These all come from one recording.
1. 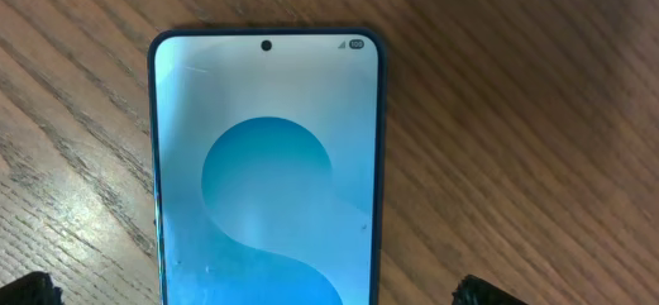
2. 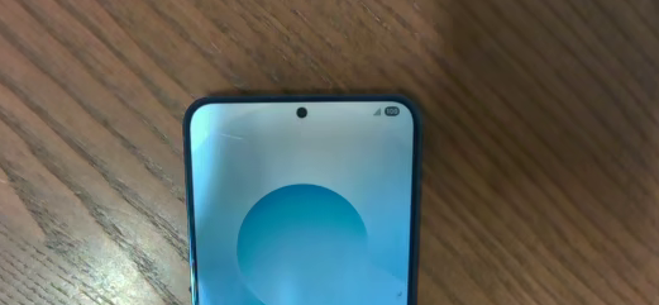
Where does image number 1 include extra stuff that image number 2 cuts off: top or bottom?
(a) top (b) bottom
(b) bottom
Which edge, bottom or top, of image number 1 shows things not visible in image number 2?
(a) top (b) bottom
(b) bottom
